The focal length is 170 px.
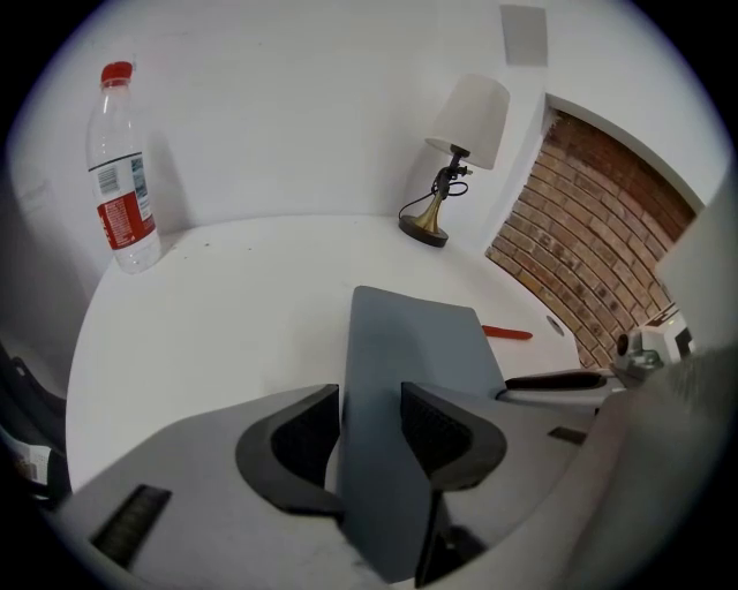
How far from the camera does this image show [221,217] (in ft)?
0.74

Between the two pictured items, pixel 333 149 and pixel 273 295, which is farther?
pixel 333 149

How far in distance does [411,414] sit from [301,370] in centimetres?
8.1

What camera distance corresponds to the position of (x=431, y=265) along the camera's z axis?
0.31 meters

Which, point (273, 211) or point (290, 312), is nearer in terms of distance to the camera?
point (290, 312)

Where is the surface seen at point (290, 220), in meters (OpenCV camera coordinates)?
(-0.150, -0.135, 0.289)

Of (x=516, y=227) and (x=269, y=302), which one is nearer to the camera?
(x=269, y=302)

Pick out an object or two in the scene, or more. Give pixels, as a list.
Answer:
- cover (398, 380)

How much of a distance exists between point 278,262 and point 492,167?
45.5 centimetres

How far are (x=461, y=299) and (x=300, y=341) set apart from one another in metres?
0.23

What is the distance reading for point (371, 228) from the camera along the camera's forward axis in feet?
1.18

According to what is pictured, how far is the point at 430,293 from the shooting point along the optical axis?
9.31 inches

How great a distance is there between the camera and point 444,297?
0.785 feet

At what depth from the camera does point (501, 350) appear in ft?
0.61

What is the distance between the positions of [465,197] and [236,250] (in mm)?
721

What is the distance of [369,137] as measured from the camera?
283mm

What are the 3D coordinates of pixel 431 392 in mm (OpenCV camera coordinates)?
(34, 55, 87)

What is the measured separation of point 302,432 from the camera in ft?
0.21
